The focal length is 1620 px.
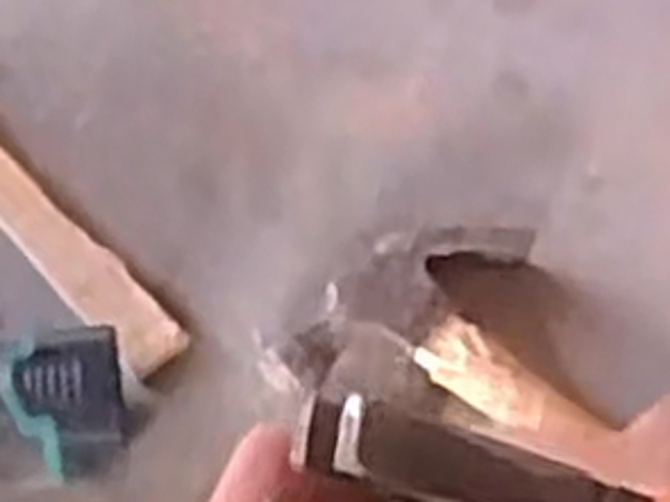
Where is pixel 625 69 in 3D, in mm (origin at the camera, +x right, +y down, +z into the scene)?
(113, -71, 665)

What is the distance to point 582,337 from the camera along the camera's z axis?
0.61 m

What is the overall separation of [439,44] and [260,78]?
7.4 centimetres

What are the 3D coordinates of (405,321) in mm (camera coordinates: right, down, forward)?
(24, 25, 586)

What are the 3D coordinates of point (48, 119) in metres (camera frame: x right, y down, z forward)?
(-0.112, -0.052, 0.628)

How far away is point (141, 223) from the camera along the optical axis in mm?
607

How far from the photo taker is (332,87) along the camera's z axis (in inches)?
25.40

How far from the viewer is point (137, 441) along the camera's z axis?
1.871 ft

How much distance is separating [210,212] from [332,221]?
0.05 metres

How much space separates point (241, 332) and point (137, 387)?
0.144 ft

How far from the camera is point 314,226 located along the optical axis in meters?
0.62

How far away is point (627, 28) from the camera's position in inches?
26.54

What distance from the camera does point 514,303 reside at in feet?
2.02

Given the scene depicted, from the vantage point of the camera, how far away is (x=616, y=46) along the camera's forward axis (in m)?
0.67

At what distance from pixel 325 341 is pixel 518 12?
179 mm

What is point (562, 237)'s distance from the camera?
2.049ft
